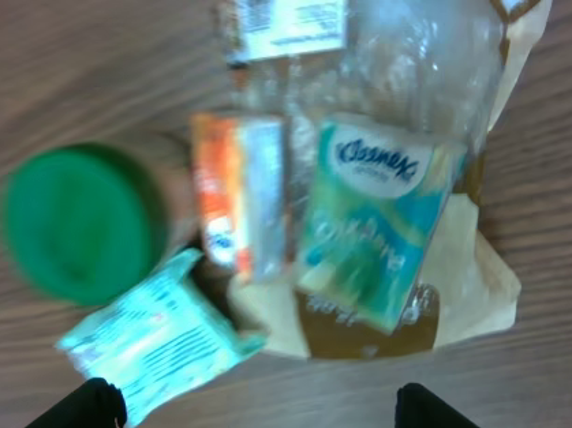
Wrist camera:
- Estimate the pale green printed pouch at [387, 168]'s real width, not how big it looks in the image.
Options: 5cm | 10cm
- 5cm
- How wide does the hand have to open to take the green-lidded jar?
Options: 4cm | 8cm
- 8cm
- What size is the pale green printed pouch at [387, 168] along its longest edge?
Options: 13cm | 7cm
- 7cm
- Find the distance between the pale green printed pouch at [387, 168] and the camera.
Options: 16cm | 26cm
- 16cm
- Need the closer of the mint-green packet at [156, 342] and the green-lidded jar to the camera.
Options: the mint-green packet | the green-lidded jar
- the green-lidded jar
